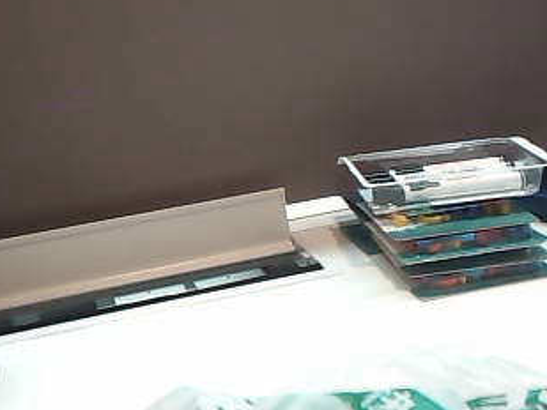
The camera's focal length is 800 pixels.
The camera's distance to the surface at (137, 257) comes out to 0.79 m.
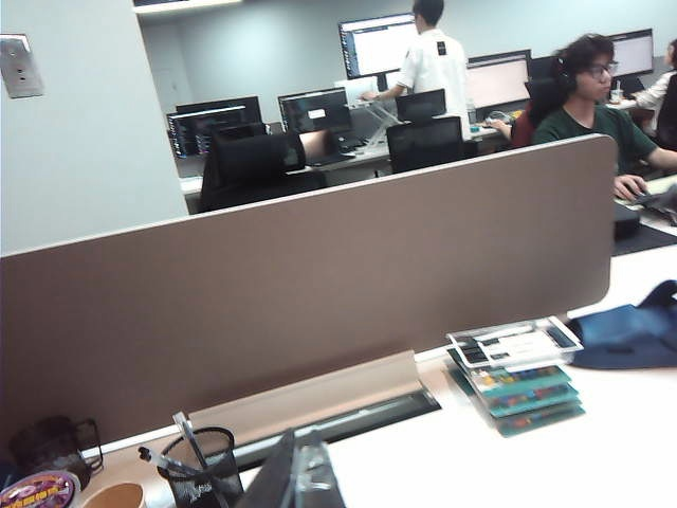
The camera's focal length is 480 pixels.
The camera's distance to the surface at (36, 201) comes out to 1.85 m.
